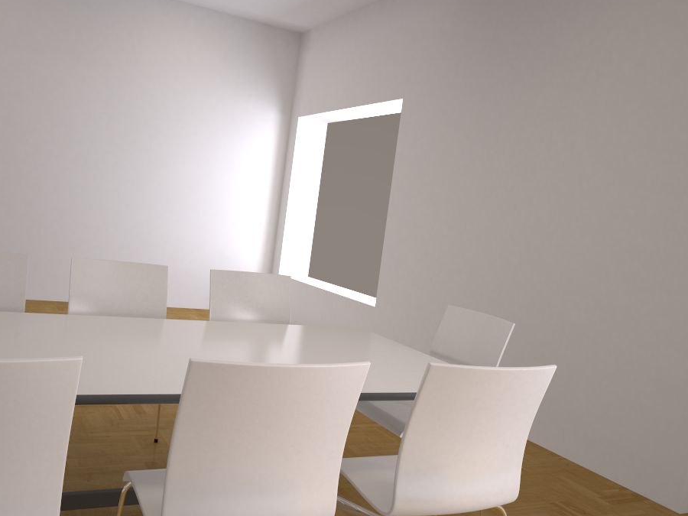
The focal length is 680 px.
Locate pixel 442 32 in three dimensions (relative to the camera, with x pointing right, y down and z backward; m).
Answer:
(0.84, -1.91, -5.74)

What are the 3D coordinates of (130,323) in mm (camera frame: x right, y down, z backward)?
(-915, 282, -2895)

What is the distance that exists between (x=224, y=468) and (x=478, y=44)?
4.48 m

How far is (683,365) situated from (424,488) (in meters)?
2.25

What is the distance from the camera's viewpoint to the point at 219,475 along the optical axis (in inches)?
64.6

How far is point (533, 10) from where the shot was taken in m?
4.80

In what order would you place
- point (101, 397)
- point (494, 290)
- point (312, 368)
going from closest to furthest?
point (312, 368)
point (101, 397)
point (494, 290)

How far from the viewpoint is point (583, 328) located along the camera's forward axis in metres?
4.17

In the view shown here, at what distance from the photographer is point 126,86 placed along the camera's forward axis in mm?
7473

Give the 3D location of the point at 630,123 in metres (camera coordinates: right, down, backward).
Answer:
(1.68, -0.79, -4.00)

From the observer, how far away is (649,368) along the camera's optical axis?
375cm

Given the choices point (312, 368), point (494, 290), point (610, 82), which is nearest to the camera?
point (312, 368)

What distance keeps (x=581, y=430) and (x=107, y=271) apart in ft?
9.49

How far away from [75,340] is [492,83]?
3.76 m

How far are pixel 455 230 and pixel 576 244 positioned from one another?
4.05 feet

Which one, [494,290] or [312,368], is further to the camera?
[494,290]

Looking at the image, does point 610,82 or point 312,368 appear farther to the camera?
point 610,82

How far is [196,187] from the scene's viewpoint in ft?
26.1

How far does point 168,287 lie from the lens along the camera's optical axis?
7.94m

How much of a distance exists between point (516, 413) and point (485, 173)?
3295mm

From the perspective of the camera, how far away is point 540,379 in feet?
6.65

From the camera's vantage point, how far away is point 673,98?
3767 mm

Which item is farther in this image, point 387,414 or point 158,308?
point 158,308
